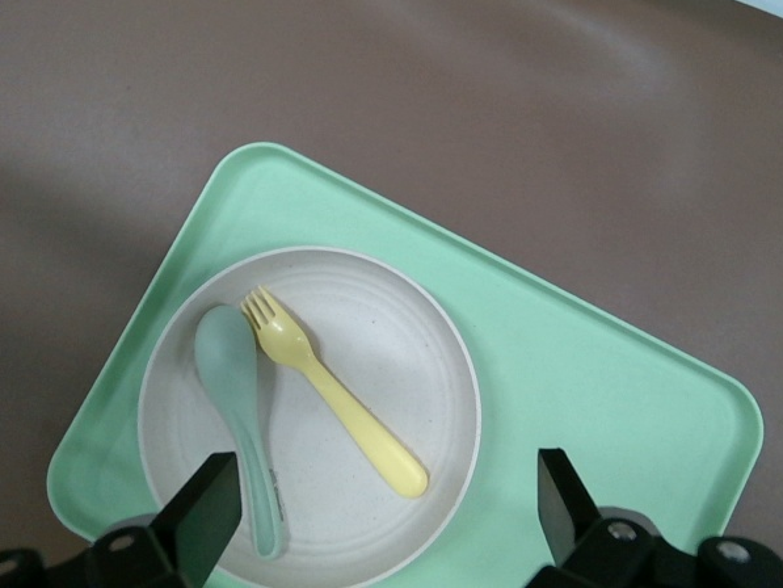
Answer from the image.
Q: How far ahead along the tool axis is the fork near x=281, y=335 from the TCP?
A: 0.14 metres
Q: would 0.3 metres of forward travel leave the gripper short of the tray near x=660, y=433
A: No
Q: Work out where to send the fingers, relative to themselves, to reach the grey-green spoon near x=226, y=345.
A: 0.10 metres to the left, 0.00 metres up, 0.13 metres forward
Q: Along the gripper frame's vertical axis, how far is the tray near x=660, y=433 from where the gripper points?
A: 0.06 metres down
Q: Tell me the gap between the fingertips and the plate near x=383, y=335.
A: 0.15 metres
